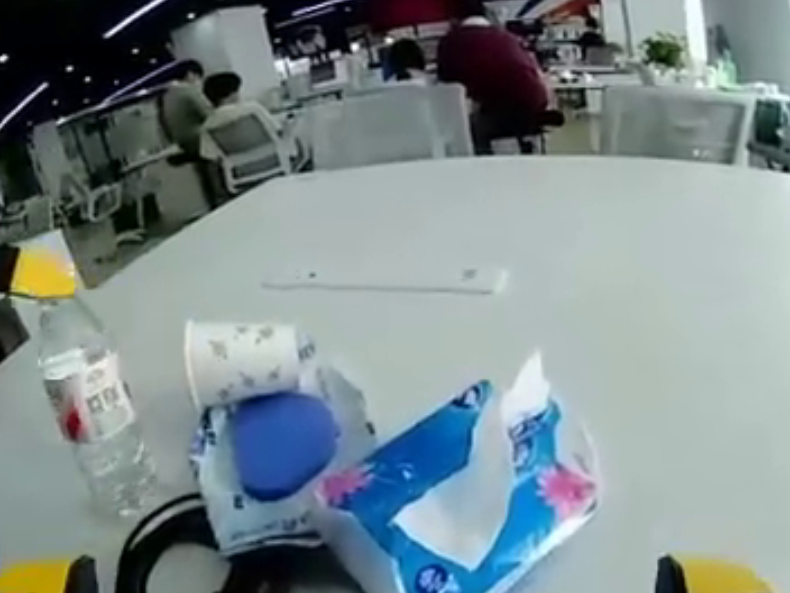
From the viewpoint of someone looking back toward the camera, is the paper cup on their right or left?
right

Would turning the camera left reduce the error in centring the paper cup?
yes

